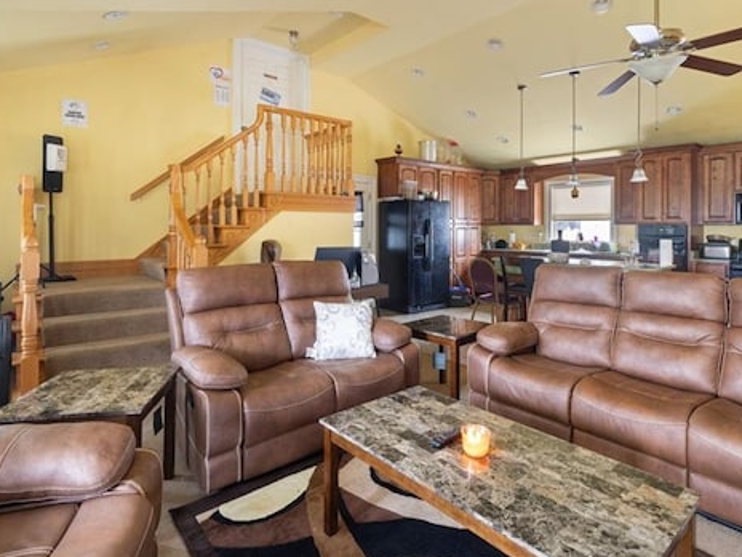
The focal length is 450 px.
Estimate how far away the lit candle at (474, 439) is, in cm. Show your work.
Opposite edges: (476, 423), (476, 459)
Real span ≈ 13.6 cm
Span in the image = 459 − 423 = 36 px
Distance from the camera = focal length × real span / span in the image = 450 × 13.6 / 36 = 170.0 cm
